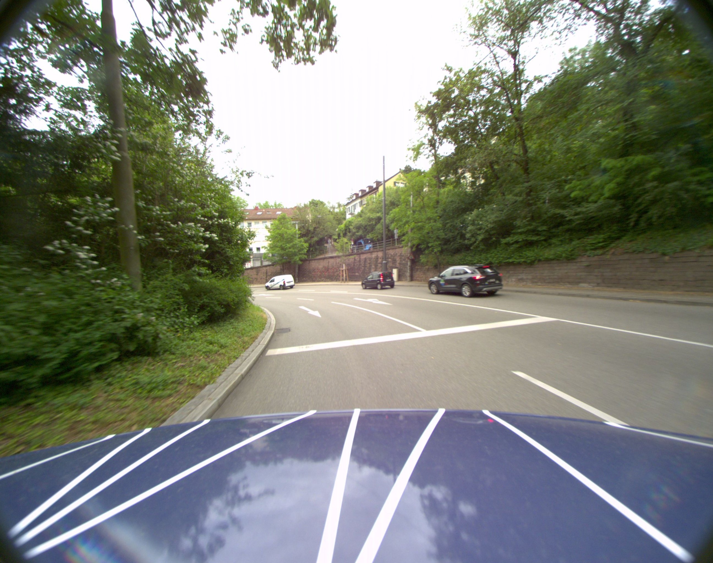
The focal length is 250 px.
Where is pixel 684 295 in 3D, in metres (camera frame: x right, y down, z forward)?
(12.62, 0.41, 9.67)

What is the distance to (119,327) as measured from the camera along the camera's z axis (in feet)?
12.7

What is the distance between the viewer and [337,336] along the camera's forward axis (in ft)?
24.3

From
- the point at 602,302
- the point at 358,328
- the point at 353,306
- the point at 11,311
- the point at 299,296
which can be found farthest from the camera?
the point at 299,296

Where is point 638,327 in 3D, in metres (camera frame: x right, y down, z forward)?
(6.76, 1.04, 6.04)

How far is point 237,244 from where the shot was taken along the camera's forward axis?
9.56 m

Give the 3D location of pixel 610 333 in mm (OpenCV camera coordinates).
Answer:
(5856, 1131, 5805)

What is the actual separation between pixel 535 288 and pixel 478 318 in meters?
9.40

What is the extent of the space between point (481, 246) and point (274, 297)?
19.6m

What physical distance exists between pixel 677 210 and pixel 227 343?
660 inches

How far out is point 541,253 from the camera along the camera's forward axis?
1538 centimetres

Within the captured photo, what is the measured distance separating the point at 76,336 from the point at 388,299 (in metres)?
13.7

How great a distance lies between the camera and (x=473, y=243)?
70.2ft

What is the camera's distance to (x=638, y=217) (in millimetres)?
11241

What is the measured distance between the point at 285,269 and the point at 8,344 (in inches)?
1481

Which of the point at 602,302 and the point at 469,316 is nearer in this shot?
the point at 469,316

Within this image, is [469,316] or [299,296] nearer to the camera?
[469,316]

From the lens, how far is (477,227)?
64.6 ft

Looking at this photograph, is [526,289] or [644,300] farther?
[526,289]

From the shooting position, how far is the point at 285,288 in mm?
33801

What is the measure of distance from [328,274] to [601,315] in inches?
1271

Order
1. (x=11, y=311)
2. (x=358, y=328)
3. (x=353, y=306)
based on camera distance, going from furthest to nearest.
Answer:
(x=353, y=306)
(x=358, y=328)
(x=11, y=311)

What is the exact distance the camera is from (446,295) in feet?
49.3
